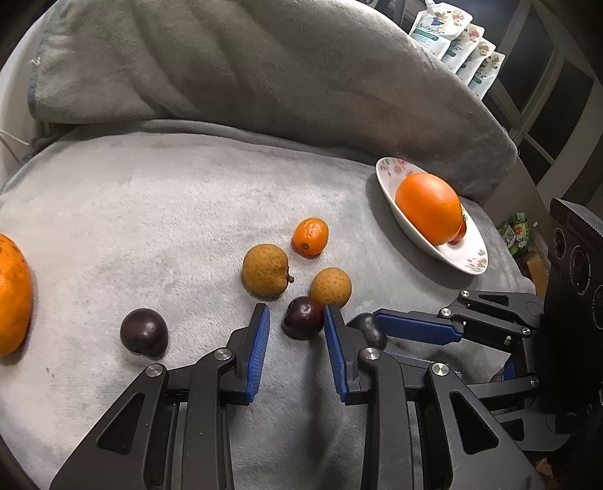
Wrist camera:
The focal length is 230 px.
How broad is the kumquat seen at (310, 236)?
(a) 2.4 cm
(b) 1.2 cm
a
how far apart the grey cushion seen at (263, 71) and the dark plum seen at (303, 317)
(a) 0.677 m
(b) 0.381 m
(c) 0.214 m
c
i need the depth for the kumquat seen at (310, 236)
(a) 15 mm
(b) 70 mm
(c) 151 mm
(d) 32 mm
c
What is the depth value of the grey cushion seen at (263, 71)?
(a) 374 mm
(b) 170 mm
b
